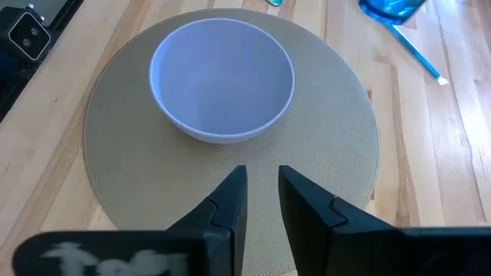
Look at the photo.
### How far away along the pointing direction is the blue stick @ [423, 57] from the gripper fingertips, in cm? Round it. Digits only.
32

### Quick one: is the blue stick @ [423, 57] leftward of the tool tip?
No.

